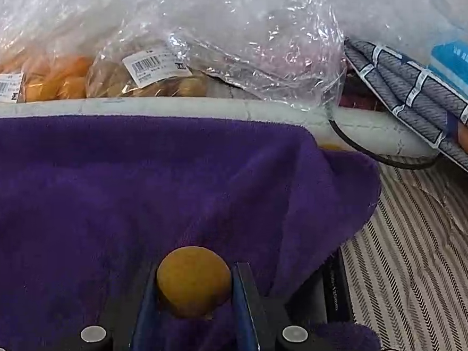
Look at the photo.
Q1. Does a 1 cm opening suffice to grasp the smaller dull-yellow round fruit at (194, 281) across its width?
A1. No

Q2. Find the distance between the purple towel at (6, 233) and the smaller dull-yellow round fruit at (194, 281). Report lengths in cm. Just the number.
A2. 13.5

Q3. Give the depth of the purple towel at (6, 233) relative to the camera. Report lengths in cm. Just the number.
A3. 17.6

